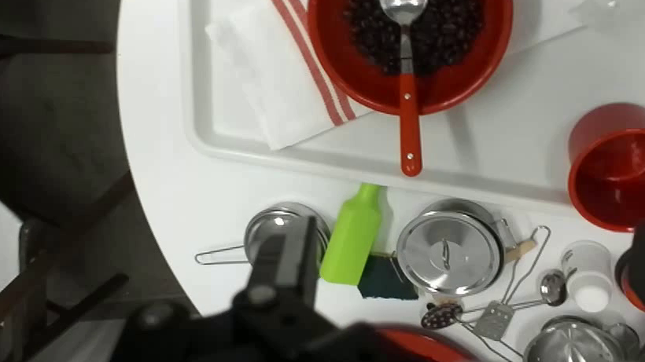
Prompt: Is the white shaker lost if only the left half of the frame is kept?
Response: yes

Prompt: Would pulling the red mug cup toward the green bottle seen at (353, 235) mean dragging it to the left in the image?
Response: yes

Prompt: To slide the white shaker until it touches the green bottle seen at (353, 235), which way, left or right, must the white shaker be pushed as seen in the image?
Response: left

Prompt: If the photo were rotated 360 degrees, which side would the red mug cup end up on, right or left?
Response: right

